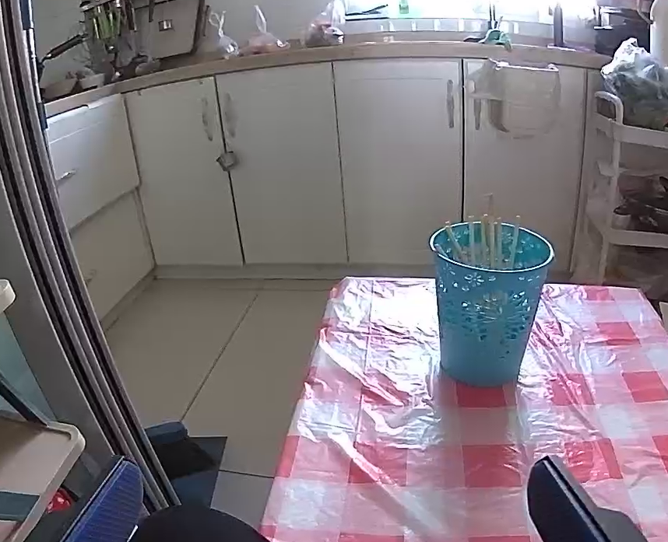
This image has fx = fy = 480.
<question>How far off is the spot at pixel (64, 117) from the spot at pixel (404, 407), in cm?</question>
<answer>121 cm</answer>
<question>How far are the spot at pixel (598, 80) and the spot at pixel (36, 370) from each other, in cm?</question>
<answer>147 cm</answer>
<question>Find the depth of the spot at pixel (121, 131). Give it in cm.</question>
<answer>145 cm</answer>
<question>Going by depth from the camera, is the spot at pixel (598, 80) the nearer one relative to the spot at pixel (149, 128)? Return a boolean.</question>
<answer>true</answer>
<question>How far would I have to move to get from the spot at pixel (149, 128) to the spot at pixel (121, 131) in a straight line, in cm?</question>
<answer>9 cm</answer>
